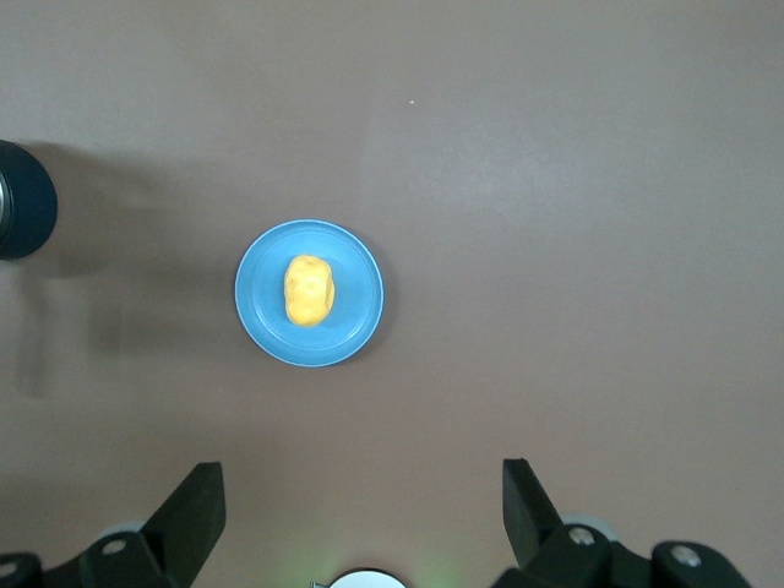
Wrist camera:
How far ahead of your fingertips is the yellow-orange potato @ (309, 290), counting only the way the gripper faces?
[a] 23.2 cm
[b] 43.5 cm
b
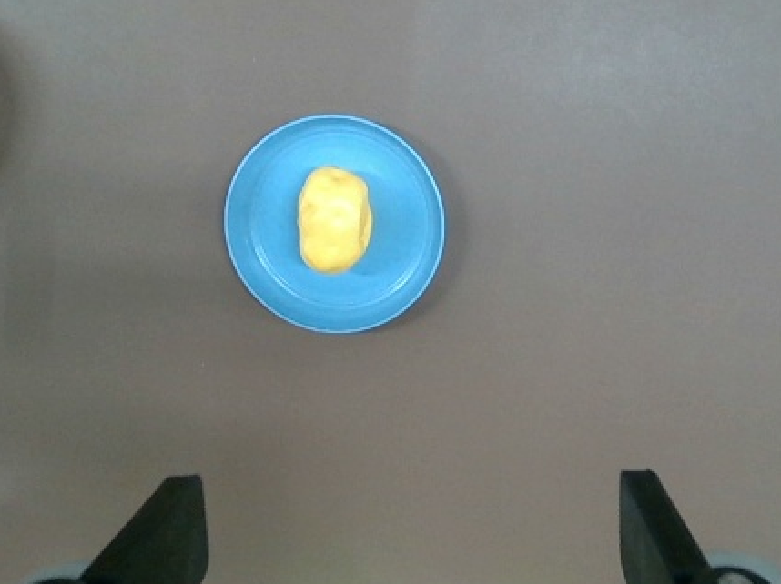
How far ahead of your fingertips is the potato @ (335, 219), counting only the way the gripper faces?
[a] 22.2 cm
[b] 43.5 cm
b
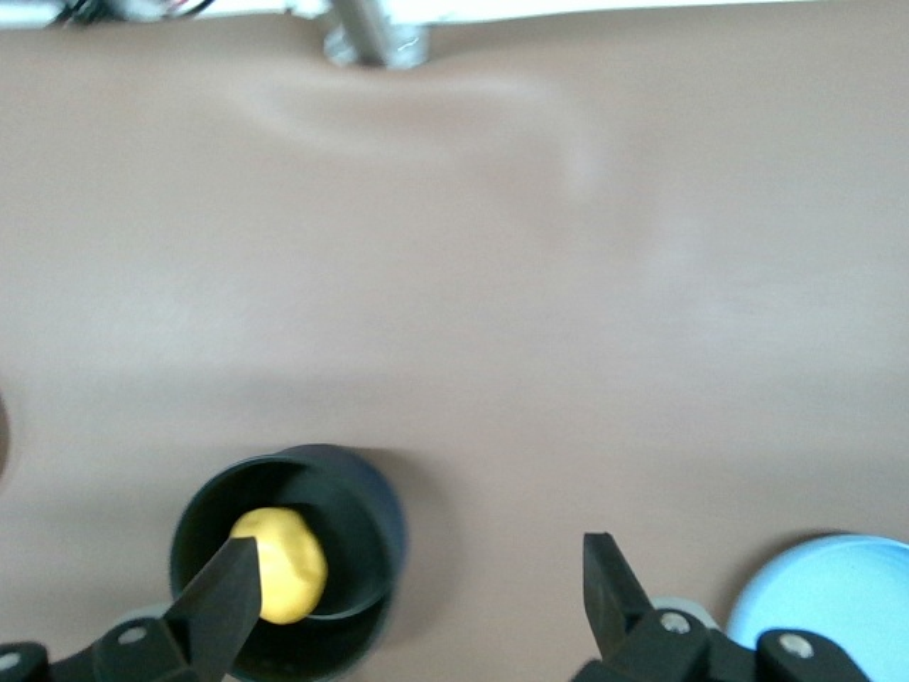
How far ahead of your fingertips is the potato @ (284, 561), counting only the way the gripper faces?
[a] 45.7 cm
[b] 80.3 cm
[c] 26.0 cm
c
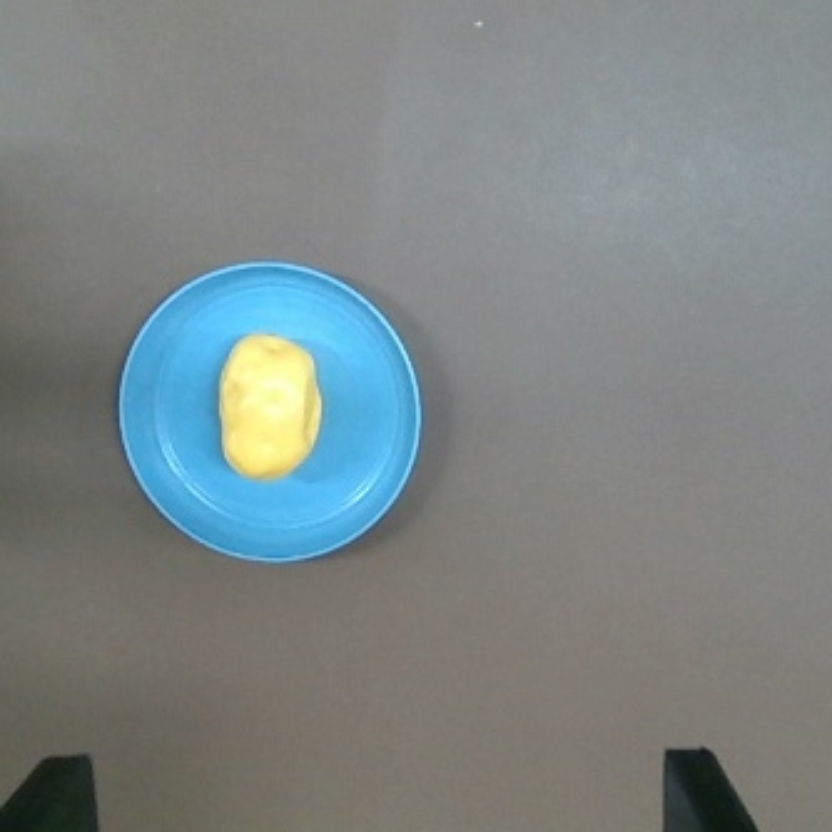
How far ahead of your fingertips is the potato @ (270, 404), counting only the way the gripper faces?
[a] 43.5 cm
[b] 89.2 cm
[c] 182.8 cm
a
